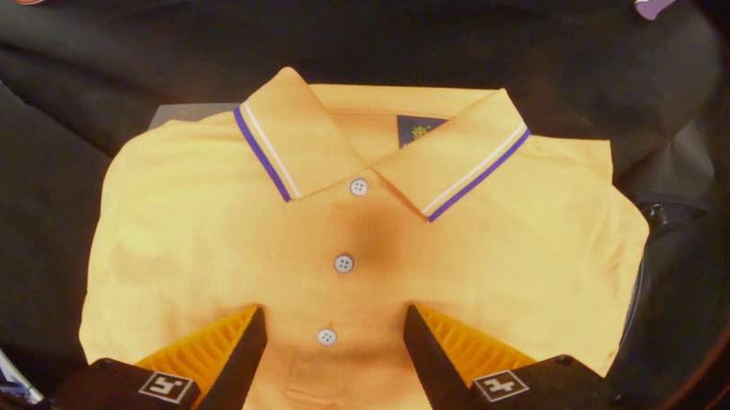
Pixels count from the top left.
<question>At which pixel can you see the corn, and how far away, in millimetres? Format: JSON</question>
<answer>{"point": null, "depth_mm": null}</answer>
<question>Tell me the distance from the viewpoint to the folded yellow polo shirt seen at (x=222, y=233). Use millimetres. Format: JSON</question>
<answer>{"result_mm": 136}</answer>
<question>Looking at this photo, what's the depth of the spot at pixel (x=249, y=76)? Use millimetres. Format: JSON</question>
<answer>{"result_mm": 538}</answer>
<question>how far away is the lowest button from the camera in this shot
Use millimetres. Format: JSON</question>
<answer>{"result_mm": 127}</answer>
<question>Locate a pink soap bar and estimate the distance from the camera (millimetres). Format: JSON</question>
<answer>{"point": null, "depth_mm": null}</answer>
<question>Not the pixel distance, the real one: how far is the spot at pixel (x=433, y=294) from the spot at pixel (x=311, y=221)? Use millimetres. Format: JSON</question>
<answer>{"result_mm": 75}</answer>
